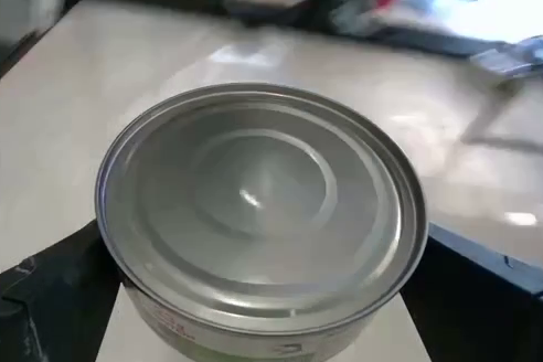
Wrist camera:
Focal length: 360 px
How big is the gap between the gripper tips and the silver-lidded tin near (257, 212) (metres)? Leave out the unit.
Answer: 0.020
